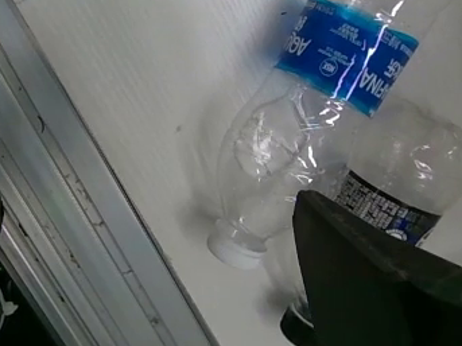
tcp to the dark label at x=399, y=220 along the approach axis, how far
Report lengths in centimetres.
6.1 centimetres
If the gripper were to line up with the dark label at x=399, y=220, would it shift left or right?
right
